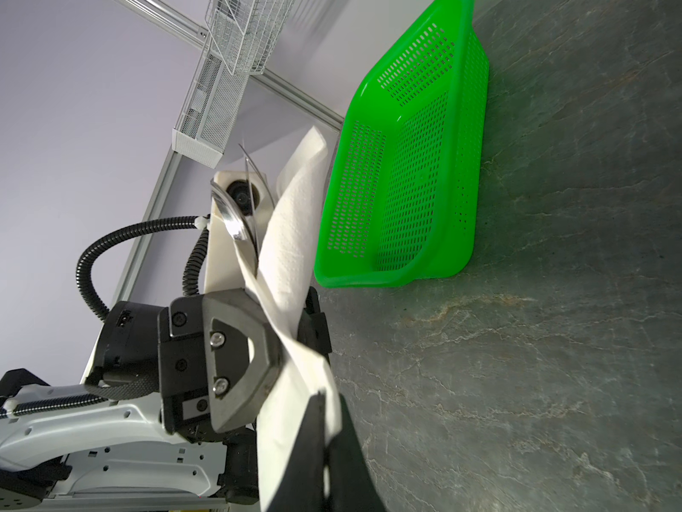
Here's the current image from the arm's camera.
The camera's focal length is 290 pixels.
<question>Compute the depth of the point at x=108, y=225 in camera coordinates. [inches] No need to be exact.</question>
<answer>roughly 24 inches</answer>
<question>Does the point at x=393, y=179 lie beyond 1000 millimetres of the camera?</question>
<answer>nope</answer>
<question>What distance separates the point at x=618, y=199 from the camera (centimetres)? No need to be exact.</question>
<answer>roughly 24 centimetres</answer>
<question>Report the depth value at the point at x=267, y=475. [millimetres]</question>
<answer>roughly 117 millimetres</answer>
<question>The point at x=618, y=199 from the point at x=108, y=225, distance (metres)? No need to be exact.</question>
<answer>roughly 0.84 metres</answer>
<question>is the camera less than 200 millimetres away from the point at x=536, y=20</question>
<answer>nope</answer>
